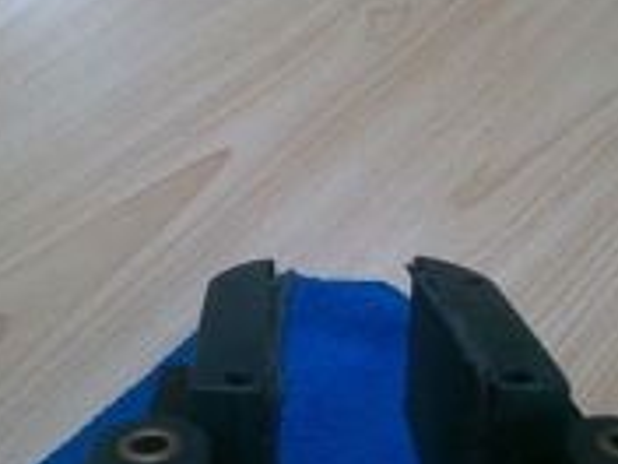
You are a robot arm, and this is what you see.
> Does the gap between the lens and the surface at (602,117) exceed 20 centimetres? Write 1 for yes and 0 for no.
1
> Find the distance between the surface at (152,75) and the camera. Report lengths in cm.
21.6 centimetres.
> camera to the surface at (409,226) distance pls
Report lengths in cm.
20.3 centimetres.
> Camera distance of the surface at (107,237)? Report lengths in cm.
18.6 centimetres.
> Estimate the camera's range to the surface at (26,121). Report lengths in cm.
20.0 centimetres.
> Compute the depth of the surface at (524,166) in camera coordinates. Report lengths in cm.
22.1 centimetres.
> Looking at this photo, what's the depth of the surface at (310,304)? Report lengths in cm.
18.2 centimetres.
